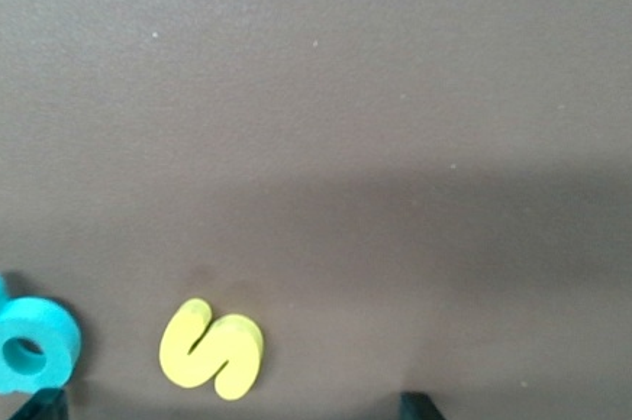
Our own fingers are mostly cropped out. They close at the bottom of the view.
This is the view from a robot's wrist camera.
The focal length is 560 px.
Wrist camera up/down from the tool axis toward the yellow letter at (200, 352)	up
